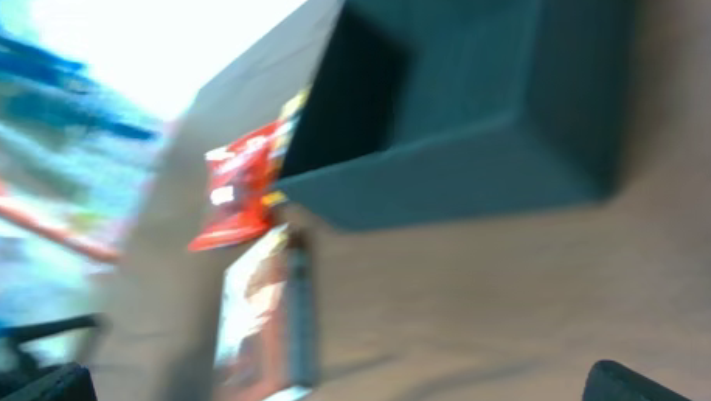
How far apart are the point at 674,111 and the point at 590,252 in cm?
7.8

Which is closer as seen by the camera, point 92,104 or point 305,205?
point 305,205

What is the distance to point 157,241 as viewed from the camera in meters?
0.746

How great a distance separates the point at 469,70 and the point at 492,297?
18.2cm

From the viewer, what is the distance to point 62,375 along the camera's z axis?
0.273ft

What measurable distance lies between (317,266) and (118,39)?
3.138 ft

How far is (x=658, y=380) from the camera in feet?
0.638

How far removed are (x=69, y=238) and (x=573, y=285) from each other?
115.8cm

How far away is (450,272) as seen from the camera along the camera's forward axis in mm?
297

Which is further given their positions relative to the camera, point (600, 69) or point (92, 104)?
point (92, 104)

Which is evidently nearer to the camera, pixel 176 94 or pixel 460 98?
pixel 460 98

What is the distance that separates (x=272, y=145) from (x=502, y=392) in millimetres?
372

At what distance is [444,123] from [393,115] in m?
0.065

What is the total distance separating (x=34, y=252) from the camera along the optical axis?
3.510ft

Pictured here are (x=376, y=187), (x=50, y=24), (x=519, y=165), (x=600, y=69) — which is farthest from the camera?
(x=50, y=24)

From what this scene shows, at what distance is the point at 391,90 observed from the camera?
1.426 feet

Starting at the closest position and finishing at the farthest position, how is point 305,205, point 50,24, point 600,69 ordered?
point 600,69, point 305,205, point 50,24

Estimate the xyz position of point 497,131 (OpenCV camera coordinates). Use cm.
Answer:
(5.9, -2.9, 21.4)

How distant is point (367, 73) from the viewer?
420mm

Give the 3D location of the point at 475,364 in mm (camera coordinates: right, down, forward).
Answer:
(61, 83, 255)

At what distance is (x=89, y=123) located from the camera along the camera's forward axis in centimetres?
118.9

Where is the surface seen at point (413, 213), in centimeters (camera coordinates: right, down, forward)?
(3.6, 0.8, 31.6)

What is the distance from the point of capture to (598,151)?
0.813 feet
